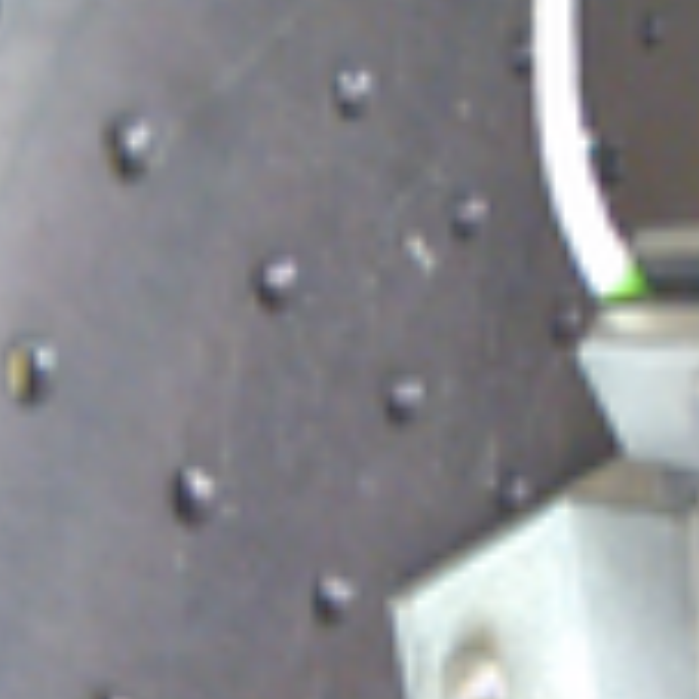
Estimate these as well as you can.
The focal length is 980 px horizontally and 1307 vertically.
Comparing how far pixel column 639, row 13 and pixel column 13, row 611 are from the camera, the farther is pixel column 639, row 13.
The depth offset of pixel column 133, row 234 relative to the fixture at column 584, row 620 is -36mm.
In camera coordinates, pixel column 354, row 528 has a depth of 139mm.
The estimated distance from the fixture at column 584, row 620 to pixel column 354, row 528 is 45mm.
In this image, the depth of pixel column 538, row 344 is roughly 158mm.
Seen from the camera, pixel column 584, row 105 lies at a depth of 165mm.
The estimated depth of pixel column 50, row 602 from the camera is 116mm.
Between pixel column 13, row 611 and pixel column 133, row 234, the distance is 38mm.
